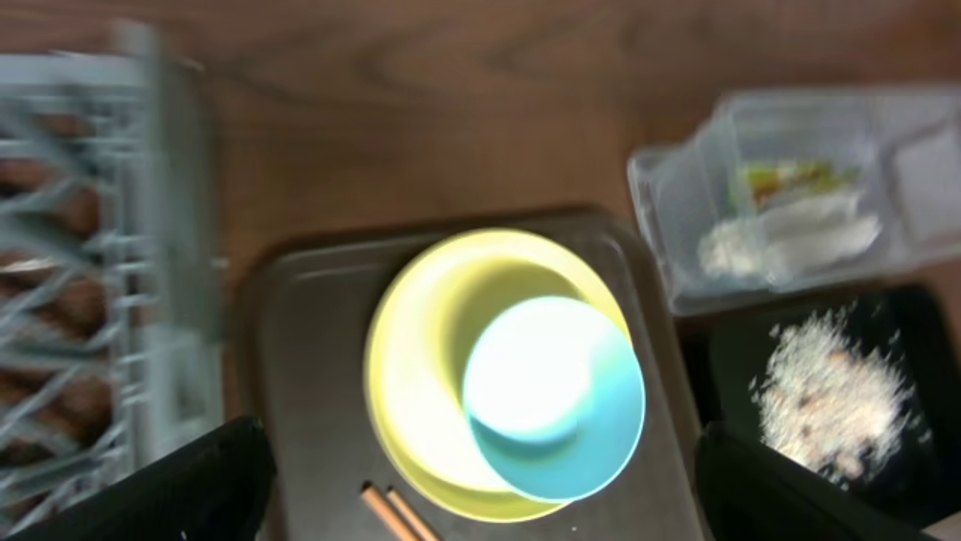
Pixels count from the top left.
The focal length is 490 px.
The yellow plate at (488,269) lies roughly 252 mm from the fingertips.
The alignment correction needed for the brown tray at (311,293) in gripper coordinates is 109 mm left and 76 mm down.
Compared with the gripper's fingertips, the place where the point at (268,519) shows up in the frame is lower.
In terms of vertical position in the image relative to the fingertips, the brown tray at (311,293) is further up.
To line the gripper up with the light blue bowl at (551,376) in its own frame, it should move 48 mm right and 145 mm down.
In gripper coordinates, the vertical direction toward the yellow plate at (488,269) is down.
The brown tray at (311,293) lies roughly 239 mm from the fingertips.
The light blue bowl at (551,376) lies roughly 256 mm from the fingertips.
